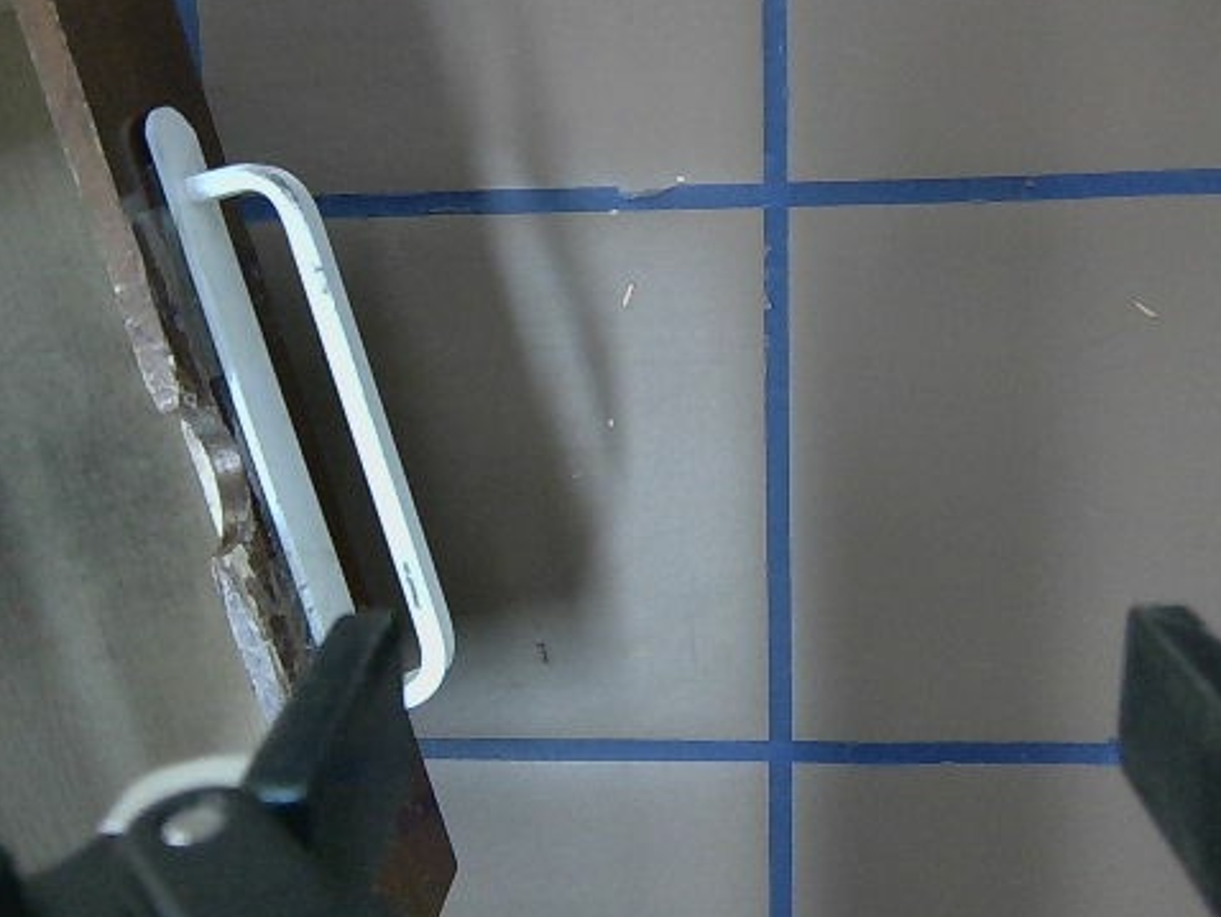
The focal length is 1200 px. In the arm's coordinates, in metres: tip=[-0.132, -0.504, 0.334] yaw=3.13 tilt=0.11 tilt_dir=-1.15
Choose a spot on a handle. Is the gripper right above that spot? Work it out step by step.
Handle: at (197, 187)
Going straight down, the gripper lands at: (759, 355)
Offset right in the picture ≈ -0.165 m
Offset up in the picture ≈ 0.067 m
Picture right, in the arm's axes = (cos(yaw), sin(yaw)) = (cos(3.13), sin(3.13)) = (-1.000, 0.012)
Picture up, in the arm's axes = (-sin(yaw), cos(yaw)) = (-0.012, -1.000)
Move = offset right × picture right + offset up × picture up = -0.165 × (-1.000, 0.012) + 0.067 × (-0.012, -1.000) = (0.164, -0.069) m
Goal = tip + move = (-0.132, -0.504) + (0.164, -0.069) = (0.032, -0.573) m
Distance to move = √(0.164² + (-0.069)²) = 0.178 m
Lined up (within 0.02 m)? 0.178 ≥ 0.02, so no
